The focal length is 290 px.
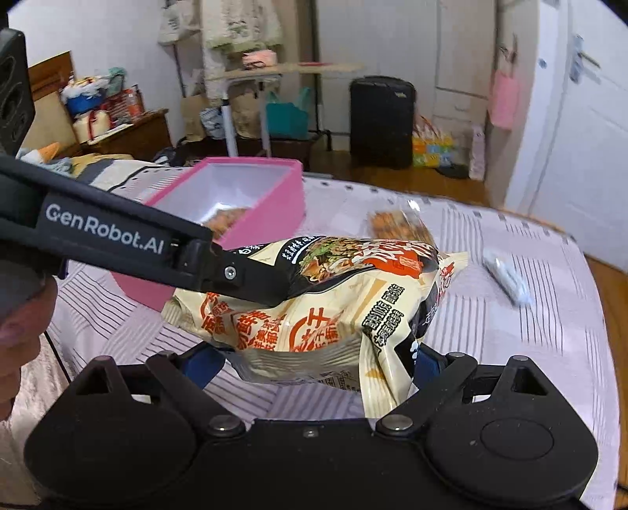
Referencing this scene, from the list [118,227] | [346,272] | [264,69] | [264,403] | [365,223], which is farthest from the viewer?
[264,69]

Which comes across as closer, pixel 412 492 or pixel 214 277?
pixel 412 492

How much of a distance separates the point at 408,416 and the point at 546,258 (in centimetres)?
52.4

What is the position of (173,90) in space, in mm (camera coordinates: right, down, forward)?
(-925, -1241, 1546)

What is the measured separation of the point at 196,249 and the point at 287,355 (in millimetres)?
52

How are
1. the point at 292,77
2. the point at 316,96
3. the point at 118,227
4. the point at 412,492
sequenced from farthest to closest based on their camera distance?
the point at 292,77, the point at 316,96, the point at 118,227, the point at 412,492

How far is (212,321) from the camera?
122mm

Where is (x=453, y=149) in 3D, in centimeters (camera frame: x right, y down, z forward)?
(89.7, -77.3, 156.5)

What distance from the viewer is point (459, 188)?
1453mm

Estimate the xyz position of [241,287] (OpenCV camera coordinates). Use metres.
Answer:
(-0.025, 0.005, 0.105)

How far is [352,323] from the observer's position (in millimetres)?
101

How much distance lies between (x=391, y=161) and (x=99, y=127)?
1.584m

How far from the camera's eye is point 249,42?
3.877 ft

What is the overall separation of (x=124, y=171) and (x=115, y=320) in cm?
70.7

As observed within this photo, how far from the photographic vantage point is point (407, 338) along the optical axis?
0.102 m

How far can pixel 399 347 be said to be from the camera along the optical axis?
0.100m

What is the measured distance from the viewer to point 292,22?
50.95 inches

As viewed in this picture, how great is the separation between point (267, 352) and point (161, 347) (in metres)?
0.283

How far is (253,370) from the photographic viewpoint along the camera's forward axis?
0.120 m

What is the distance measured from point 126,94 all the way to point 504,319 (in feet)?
5.548

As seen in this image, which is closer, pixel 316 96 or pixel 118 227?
pixel 118 227

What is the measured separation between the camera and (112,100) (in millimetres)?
1077

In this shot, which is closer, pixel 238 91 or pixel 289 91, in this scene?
pixel 238 91
